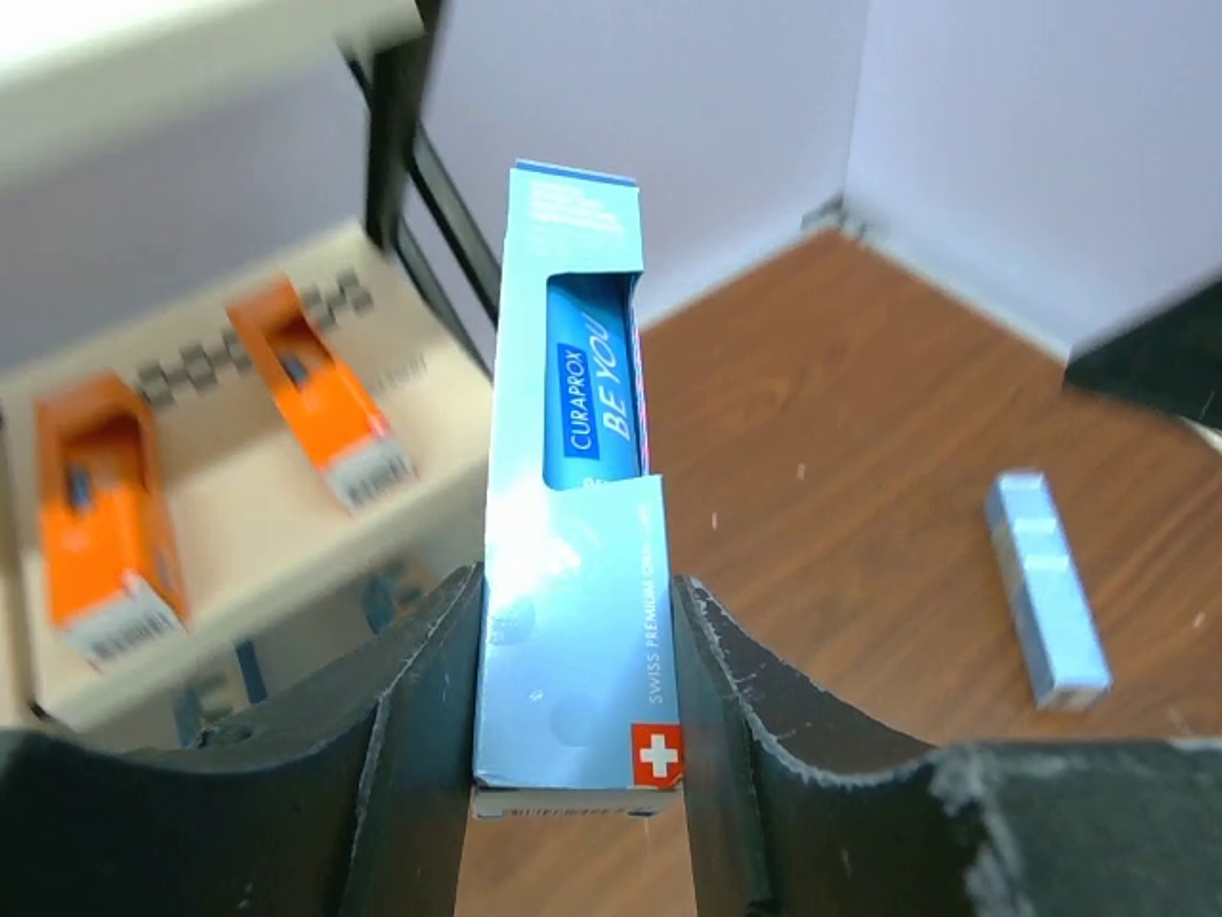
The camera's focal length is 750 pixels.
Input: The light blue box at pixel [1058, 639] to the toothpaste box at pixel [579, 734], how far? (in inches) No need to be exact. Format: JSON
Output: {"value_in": 17}
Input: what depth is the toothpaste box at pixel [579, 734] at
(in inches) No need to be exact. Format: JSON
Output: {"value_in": 5}
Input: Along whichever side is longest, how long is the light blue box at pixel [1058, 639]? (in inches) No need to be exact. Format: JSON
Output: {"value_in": 7}
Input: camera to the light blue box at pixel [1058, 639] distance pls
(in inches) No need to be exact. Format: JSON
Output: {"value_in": 18}
